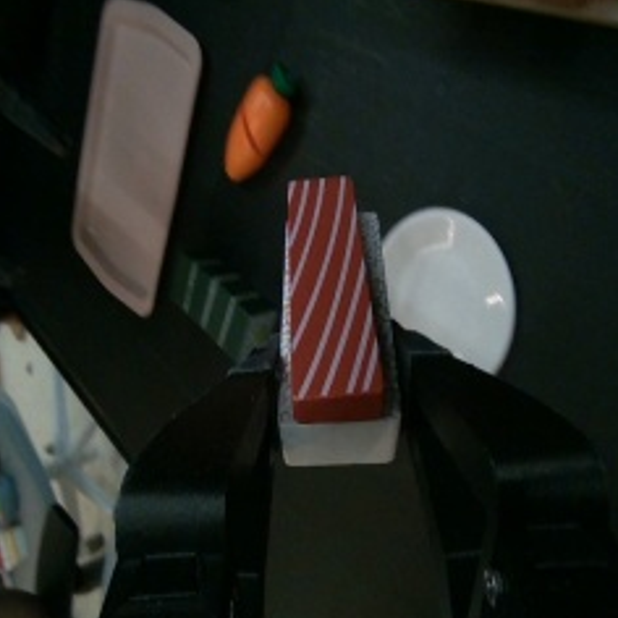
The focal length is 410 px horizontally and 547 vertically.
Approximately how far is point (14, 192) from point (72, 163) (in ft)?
0.533

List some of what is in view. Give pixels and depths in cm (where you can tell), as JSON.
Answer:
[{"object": "salmon sushi", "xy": [333, 310]}, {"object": "small plate", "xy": [454, 289], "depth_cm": 28.6}]

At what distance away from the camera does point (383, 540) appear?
333mm

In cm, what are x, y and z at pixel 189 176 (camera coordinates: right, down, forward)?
(-11.9, -10.0, 41.2)

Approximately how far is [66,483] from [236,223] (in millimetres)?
1701

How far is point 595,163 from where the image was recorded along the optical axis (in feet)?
0.783

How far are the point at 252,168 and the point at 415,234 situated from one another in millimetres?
139

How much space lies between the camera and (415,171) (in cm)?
29.7

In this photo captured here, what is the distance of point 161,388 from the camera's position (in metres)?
0.465

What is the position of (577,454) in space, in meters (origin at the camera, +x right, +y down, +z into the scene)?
(0.048, 0.020, 0.073)

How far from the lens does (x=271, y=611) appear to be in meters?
0.401

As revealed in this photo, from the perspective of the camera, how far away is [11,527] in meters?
1.333

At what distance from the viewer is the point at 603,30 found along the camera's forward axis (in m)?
0.232

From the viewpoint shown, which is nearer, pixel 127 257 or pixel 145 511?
pixel 145 511

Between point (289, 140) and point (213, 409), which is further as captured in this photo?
point (289, 140)

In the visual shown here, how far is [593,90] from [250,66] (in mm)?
262

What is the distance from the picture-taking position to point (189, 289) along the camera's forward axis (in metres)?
0.389

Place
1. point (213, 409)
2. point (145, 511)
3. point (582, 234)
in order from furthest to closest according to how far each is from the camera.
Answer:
point (582, 234), point (213, 409), point (145, 511)
